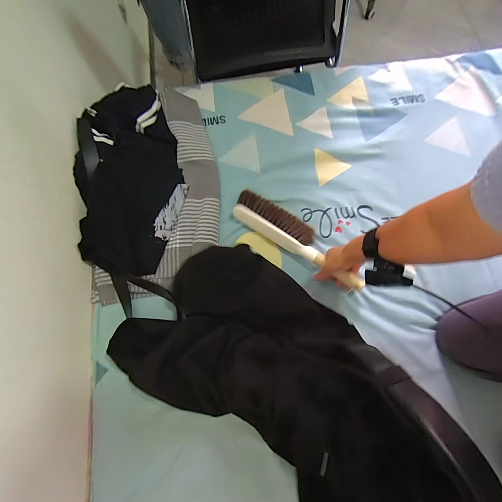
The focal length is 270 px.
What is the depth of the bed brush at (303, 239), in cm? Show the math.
Edges: (236, 203), (364, 281)
Real size parallel to the image plane: about 35.1 cm
Apparent size = sqrt((364 - 236)^2 + (281 - 203)^2) = 150 px
Depth = focal length * real size / apparent size = 270 * 35.1 / 150 = 63.2 cm
